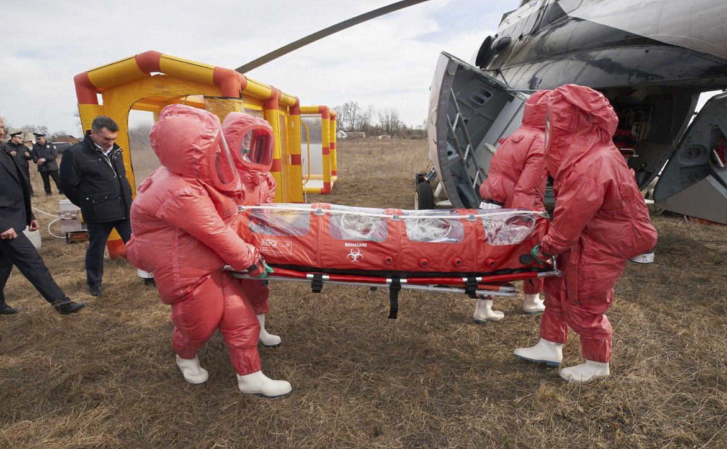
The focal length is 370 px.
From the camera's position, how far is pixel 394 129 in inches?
2100

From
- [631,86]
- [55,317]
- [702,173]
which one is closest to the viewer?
[55,317]

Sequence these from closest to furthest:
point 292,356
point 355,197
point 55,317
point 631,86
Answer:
point 292,356 < point 55,317 < point 631,86 < point 355,197

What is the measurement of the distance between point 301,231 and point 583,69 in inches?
191

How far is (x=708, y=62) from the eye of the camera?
409 centimetres

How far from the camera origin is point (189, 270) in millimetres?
2372

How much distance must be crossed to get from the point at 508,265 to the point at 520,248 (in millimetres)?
155

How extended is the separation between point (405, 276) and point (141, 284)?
392 centimetres

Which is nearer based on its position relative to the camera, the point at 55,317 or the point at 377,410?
the point at 377,410

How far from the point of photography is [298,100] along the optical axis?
9.58m

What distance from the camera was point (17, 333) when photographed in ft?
12.0

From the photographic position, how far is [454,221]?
9.26 ft

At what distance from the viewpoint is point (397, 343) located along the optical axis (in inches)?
139

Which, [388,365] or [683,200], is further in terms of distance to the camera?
[683,200]

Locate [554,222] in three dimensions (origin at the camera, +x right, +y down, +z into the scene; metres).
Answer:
(1.27, -0.01, 2.49)

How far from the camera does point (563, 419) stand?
2.55m

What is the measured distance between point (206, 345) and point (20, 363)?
5.00 feet

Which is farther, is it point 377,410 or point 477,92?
point 477,92

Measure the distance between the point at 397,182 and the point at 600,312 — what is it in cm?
1129

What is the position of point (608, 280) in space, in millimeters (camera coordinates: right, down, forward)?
(1664, 382, 2542)

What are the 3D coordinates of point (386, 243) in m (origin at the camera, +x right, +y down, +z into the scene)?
(0.17, 0.14, 2.67)

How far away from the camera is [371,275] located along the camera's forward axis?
107 inches

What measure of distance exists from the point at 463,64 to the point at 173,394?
5081 millimetres
